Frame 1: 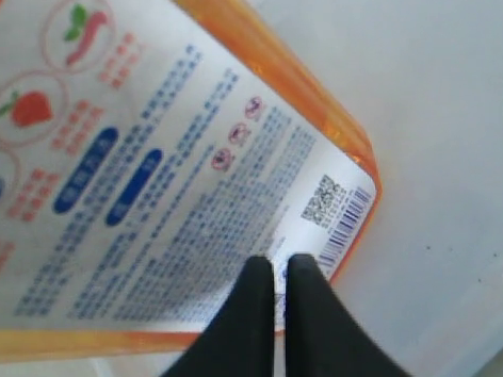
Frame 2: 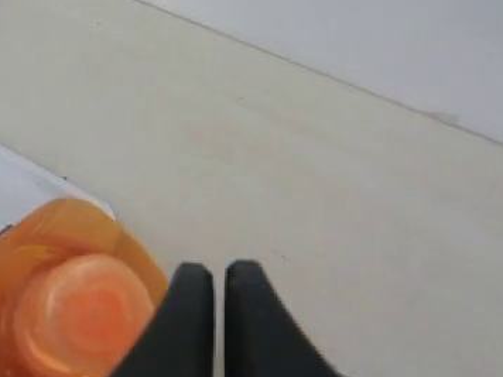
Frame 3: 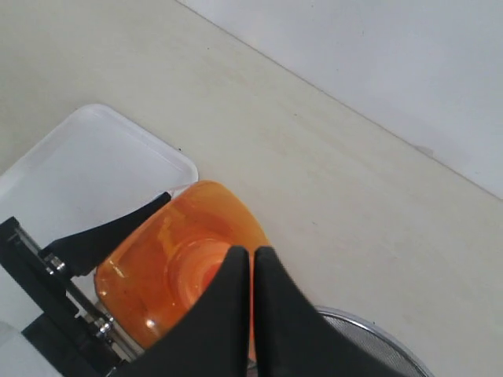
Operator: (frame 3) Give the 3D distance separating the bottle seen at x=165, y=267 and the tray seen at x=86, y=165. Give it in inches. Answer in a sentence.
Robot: The direct distance between the bottle seen at x=165, y=267 and the tray seen at x=86, y=165 works out to 10.5 inches.
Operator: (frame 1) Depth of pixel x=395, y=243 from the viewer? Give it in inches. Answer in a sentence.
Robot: The distance from the camera to pixel x=395, y=243 is 7.3 inches.
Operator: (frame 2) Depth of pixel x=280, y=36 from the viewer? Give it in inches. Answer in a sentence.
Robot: The estimated depth of pixel x=280, y=36 from the camera is 21.6 inches.
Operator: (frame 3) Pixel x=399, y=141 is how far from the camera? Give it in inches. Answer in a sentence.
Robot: Pixel x=399, y=141 sits 17.6 inches from the camera.
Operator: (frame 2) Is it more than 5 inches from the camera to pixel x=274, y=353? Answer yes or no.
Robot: no
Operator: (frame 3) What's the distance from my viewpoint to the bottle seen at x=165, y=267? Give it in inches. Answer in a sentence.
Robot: From the lens, the bottle seen at x=165, y=267 is about 9.2 inches away.
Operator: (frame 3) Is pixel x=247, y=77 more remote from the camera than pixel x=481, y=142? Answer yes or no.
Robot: yes
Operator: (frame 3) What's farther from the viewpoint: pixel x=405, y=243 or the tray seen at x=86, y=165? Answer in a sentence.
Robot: Between the tray seen at x=86, y=165 and pixel x=405, y=243, the one that lies farther from the camera is the tray seen at x=86, y=165.
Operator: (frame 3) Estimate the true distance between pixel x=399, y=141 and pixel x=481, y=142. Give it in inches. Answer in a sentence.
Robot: As the crow flies, pixel x=399, y=141 to pixel x=481, y=142 is 3.2 inches.
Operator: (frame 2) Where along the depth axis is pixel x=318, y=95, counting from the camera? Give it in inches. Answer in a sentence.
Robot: Measured from the camera, pixel x=318, y=95 is 21.5 inches away.
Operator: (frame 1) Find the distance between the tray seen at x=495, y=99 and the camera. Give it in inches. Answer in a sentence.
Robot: The depth of the tray seen at x=495, y=99 is 7.1 inches.
